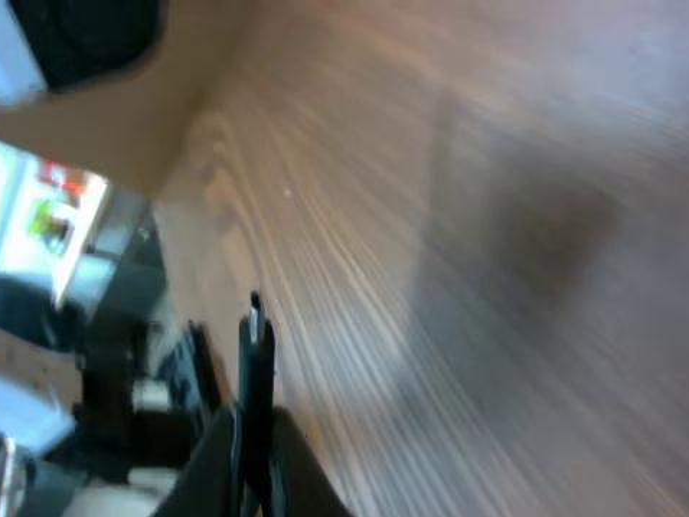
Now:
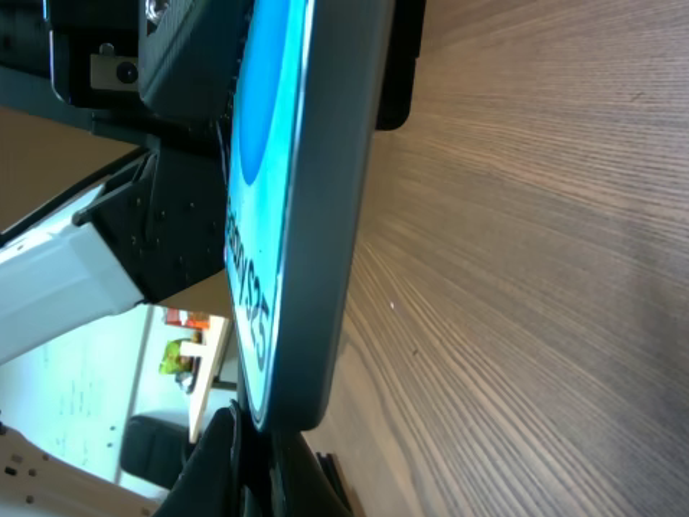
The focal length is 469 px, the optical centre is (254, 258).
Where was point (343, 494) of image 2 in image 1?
[209, 359]
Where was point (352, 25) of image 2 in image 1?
moved
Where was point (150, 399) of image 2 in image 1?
[13, 260]
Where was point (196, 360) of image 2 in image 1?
[70, 226]
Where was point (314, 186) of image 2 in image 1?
moved
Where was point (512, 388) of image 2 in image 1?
[383, 276]
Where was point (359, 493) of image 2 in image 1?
[224, 358]
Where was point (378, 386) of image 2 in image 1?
[259, 265]
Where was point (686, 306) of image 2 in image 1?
[544, 220]
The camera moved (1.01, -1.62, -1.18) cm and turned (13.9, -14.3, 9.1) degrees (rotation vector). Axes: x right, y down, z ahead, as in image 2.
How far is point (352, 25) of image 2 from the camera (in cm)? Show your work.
Match in image 1: it moved, so can't triangulate
Depth by eye ≈ 4.0 cm
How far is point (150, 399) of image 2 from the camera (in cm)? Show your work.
Match in image 1: (13, 260)
Lens distortion: small
Corrected for the turn = (13, 260) rotated by (-13.9, 14.3, -9.1) degrees = (152, 399)
Disparity in x = 152 − 150 = 2 px, too small to triangulate
Depth by eye ≈ 267.3 cm
